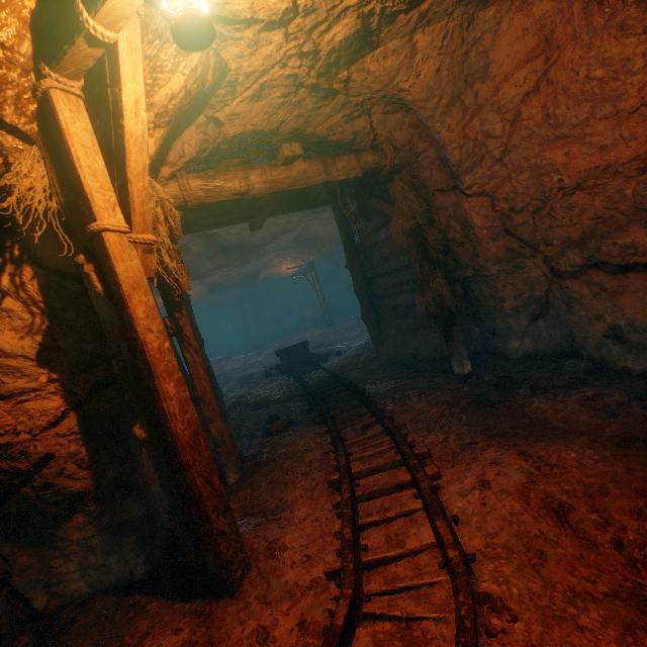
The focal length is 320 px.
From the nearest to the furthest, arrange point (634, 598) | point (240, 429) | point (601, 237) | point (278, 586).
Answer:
point (634, 598) < point (278, 586) < point (601, 237) < point (240, 429)

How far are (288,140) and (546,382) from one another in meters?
5.22

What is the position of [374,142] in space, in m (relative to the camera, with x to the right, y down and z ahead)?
(0.83, -2.93, 5.23)

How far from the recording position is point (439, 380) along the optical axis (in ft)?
18.6

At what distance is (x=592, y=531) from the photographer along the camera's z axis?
2064 millimetres

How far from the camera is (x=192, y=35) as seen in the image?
1.81 metres

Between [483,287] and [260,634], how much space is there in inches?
213

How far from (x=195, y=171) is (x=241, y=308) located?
83.2 ft

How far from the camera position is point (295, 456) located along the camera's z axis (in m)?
4.39

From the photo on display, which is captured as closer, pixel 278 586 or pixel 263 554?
pixel 278 586

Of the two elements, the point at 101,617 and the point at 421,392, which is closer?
the point at 101,617

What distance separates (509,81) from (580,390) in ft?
12.8

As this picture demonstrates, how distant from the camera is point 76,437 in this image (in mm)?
2895

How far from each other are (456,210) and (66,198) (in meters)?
5.14

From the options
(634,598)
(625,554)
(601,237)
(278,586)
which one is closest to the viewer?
(634,598)

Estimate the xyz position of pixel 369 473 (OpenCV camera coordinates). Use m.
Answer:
(0.51, 1.67, 3.60)

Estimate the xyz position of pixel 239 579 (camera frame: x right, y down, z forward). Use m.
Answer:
(-0.67, 2.05, 2.58)

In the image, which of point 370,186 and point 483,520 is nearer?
point 483,520

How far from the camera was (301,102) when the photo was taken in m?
4.27

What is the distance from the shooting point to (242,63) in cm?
331

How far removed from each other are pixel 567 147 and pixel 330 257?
67.3ft

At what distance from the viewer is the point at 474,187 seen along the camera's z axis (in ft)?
15.4

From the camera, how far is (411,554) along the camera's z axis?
2355 mm
